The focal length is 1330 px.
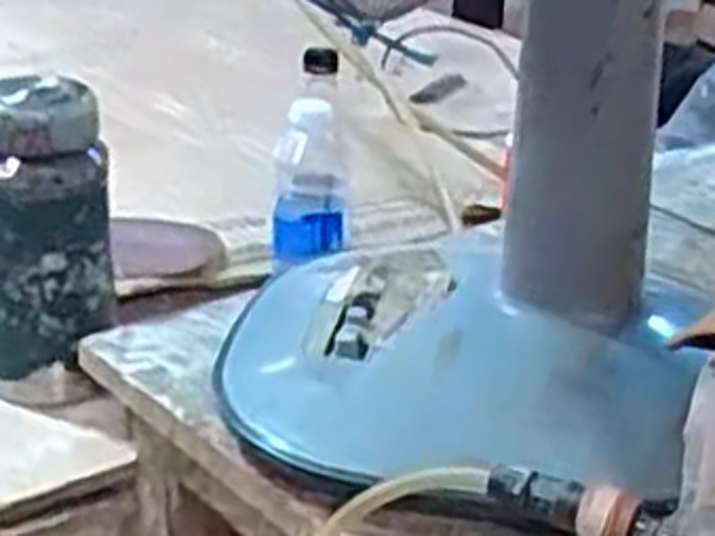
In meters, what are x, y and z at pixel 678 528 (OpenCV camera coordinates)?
(0.148, 0.121, 0.602)

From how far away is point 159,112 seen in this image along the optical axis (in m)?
1.65

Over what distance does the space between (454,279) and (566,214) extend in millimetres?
134

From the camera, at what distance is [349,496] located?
0.72 m

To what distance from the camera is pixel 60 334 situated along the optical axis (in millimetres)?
1001

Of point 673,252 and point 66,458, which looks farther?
point 673,252

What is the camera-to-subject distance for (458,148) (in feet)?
4.43

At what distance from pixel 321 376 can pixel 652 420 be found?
200 millimetres

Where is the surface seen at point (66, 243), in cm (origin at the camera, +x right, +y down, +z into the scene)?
(-21.2, -1.8, 100.5)

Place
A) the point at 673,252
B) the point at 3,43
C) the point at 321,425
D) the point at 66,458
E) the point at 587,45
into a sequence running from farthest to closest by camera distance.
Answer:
the point at 3,43 → the point at 673,252 → the point at 66,458 → the point at 587,45 → the point at 321,425

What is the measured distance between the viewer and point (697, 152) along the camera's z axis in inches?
55.02

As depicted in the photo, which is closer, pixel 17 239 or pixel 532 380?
pixel 532 380

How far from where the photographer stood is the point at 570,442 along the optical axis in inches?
29.16

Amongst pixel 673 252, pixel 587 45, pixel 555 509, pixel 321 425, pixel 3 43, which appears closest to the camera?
pixel 555 509

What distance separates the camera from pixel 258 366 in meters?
0.81

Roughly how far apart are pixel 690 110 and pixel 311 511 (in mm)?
781

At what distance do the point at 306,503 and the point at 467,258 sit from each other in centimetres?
28.0

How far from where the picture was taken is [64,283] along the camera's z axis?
1.01 meters

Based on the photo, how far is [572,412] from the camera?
0.75 meters

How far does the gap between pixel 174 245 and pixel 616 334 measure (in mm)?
594

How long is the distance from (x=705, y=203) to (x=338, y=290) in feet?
1.44

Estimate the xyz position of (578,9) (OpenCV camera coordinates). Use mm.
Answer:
(139, -162, 826)

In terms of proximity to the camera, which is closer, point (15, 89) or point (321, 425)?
point (321, 425)
